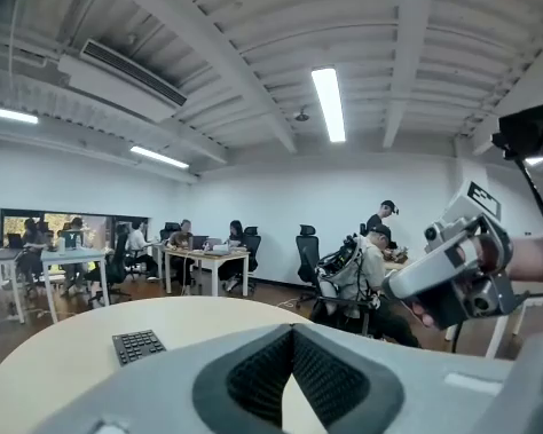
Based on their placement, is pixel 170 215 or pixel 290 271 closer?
pixel 290 271

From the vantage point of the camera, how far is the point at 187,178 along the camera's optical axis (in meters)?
4.562

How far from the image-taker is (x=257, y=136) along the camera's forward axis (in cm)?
352.6

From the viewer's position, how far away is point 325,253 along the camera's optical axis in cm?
305.2

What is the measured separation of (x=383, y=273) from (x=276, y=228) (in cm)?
260.6

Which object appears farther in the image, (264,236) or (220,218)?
(220,218)

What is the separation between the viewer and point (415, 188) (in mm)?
2481

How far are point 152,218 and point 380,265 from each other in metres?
5.131

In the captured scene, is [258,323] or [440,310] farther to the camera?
[258,323]

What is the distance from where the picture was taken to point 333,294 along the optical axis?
1125 millimetres

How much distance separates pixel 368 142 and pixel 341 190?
102.6cm

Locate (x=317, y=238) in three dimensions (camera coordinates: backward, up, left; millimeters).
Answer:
(-2874, -365, -792)

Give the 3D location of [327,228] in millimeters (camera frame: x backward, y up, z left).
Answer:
(-3097, -199, -1026)

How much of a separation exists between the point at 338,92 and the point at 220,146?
3113mm

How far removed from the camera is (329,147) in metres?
3.120

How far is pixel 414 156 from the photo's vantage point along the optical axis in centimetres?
251.9

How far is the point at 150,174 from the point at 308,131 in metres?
4.032

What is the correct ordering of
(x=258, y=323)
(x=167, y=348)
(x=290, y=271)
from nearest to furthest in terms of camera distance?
(x=167, y=348), (x=258, y=323), (x=290, y=271)

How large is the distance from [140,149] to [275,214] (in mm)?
2807

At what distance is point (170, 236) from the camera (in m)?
2.956

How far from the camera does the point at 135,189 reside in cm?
386.7

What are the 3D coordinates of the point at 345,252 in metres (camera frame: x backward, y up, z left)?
(-1.208, -0.261, -0.555)

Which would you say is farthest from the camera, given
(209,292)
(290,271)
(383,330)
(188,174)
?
(188,174)
